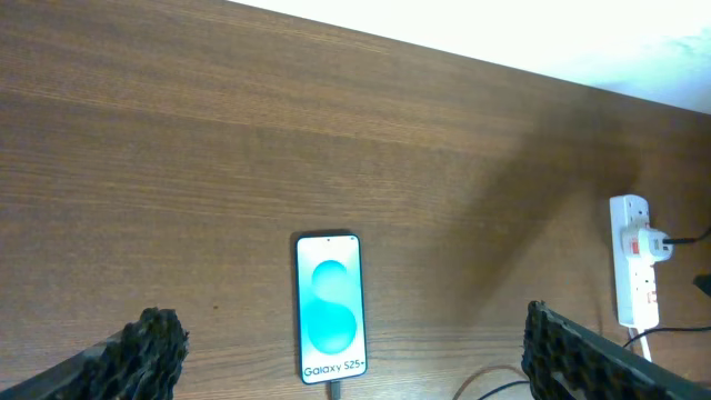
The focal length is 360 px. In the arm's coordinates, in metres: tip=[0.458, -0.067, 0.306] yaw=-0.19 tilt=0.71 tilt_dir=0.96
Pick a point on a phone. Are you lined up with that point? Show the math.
Phone: pixel (329, 272)
Spot straight below the gripper: (254, 281)
Error right in the image ≈ 0.080 m
Error up in the image ≈ 0.010 m
Image right, in the arm's axes = (cos(yaw), sin(yaw)) = (cos(-0.19), sin(-0.19)) = (0.982, -0.189)
Image up, in the arm's axes = (-sin(yaw), cos(yaw)) = (0.189, 0.982)
Move = error right × image right + error up × image up = 0.080 × (0.982, -0.189) + 0.010 × (0.189, 0.982) = (0.080, -0.005) m
Target = tip + move = (0.458, -0.067) + (0.080, -0.005) = (0.538, -0.072) m
Distance to move = √(0.080² + (-0.005)²) = 0.080 m
Lined up (within 0.02 m)? 0.080 ≥ 0.02, so no
